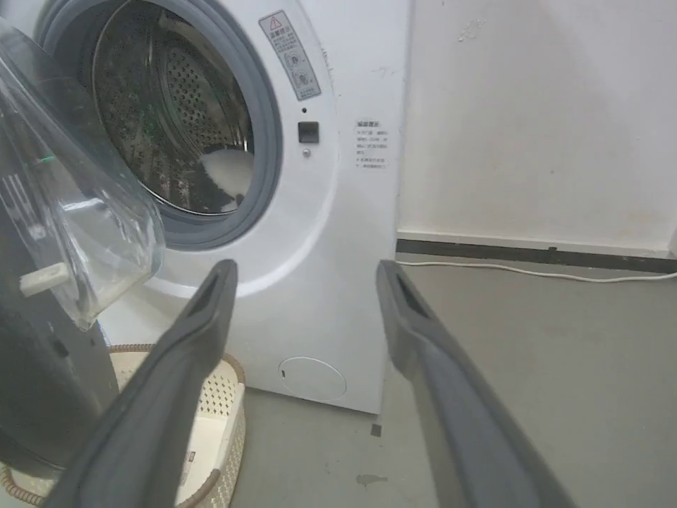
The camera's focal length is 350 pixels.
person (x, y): No person visible
pale laundry basket (x, y): x=216, y=401
measured distance point x=488, y=116 to point x=378, y=222: 570 mm
